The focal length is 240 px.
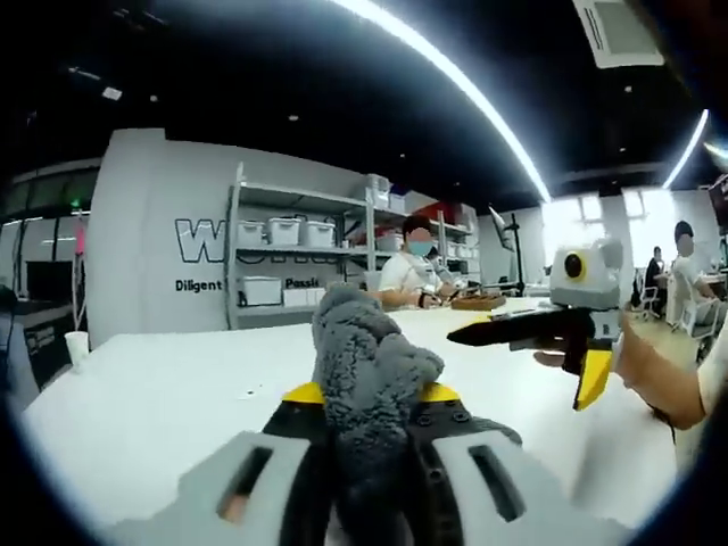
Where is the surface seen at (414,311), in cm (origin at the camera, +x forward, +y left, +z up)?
(137.1, -26.8, -22.1)

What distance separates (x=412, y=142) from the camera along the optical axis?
9.554ft

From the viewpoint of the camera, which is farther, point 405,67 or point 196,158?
point 196,158

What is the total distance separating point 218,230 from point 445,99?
281.9 centimetres

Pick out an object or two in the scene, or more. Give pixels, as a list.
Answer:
- gray towel (370,381)
- white table (148,399)

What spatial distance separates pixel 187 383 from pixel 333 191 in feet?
10.579

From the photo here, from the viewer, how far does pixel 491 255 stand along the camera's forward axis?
548.6 centimetres

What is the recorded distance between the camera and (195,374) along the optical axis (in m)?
0.367

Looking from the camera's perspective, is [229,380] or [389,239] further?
[389,239]

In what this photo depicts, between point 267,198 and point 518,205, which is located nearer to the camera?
point 267,198

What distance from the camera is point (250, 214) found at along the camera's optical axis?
94.69 inches

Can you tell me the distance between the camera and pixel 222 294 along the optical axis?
2194 mm

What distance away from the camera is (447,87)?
5.914ft

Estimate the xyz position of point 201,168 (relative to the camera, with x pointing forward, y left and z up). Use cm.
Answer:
(203.1, 186.4, 116.4)

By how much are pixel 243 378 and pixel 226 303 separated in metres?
2.204

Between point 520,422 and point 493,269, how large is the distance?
599.4 cm

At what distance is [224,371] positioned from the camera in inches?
16.38

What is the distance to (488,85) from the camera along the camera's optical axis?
1731 mm
